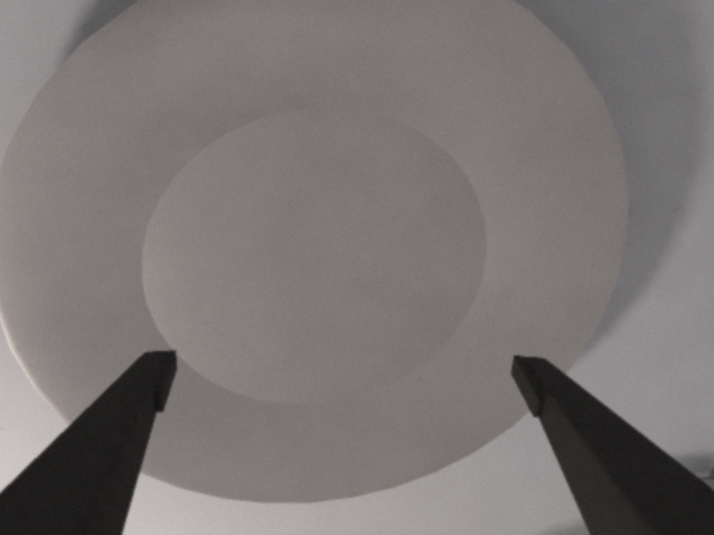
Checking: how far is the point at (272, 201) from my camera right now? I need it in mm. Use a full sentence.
From where the picture was taken, the point at (272, 201) is about 252 mm away.
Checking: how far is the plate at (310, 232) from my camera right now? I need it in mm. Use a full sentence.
From where the picture was taken, the plate at (310, 232) is about 262 mm away.
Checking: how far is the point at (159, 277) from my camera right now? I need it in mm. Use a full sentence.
From where the picture was taken, the point at (159, 277) is about 261 mm away.
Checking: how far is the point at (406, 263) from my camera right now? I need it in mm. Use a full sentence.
From where the picture was taken, the point at (406, 263) is about 279 mm away.
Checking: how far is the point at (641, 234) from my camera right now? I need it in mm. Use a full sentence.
From where the picture was taken, the point at (641, 234) is about 297 mm away.
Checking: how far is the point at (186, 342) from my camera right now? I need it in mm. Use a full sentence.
From where the picture was taken, the point at (186, 342) is about 280 mm away.
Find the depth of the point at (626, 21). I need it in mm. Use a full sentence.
The depth at the point at (626, 21) is 245 mm.
